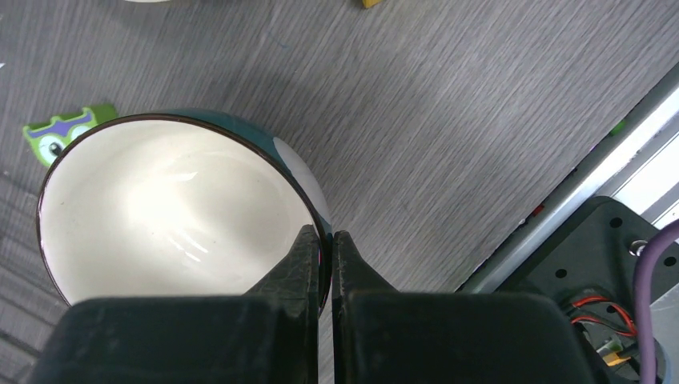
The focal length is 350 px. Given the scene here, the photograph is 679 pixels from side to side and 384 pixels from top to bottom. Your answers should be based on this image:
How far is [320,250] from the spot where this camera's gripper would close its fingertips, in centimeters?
2.9

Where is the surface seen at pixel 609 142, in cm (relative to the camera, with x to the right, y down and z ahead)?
(15.0, -3.0, 18.7)

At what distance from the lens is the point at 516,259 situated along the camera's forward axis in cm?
21.2

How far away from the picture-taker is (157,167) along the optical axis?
0.149m

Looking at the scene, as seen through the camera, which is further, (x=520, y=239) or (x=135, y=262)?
(x=520, y=239)

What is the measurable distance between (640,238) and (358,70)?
18.4cm

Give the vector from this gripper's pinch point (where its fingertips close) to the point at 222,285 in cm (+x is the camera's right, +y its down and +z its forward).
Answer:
(-5.1, 2.5, 1.7)

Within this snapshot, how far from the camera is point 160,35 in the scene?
19.1cm

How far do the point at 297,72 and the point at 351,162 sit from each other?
59 mm

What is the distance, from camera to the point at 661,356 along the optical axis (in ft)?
0.723

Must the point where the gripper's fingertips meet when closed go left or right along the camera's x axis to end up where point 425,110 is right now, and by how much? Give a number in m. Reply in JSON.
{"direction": "right", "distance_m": 0.053}

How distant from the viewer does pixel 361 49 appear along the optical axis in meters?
0.184

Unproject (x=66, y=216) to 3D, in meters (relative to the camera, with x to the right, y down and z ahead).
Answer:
(-0.107, 0.008, 0.136)

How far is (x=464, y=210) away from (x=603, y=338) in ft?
0.397

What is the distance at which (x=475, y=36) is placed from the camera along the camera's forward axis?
0.579 feet

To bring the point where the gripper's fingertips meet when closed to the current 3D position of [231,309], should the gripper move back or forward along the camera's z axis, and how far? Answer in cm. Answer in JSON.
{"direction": "back", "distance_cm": 11.6}

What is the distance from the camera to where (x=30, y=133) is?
0.652ft

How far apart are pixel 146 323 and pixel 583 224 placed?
0.740 feet

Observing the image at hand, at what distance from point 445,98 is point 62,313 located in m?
0.317

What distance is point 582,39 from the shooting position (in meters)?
0.172

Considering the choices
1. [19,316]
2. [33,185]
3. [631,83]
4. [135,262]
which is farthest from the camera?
[19,316]

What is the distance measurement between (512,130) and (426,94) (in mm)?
52

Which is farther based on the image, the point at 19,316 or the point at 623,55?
the point at 19,316

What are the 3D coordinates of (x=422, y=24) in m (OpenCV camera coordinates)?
(0.045, -0.089, 0.177)

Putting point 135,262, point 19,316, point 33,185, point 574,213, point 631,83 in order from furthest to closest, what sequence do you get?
1. point 19,316
2. point 33,185
3. point 574,213
4. point 631,83
5. point 135,262

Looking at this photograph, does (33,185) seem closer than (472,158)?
No

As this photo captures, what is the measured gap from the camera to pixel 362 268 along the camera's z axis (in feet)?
0.323
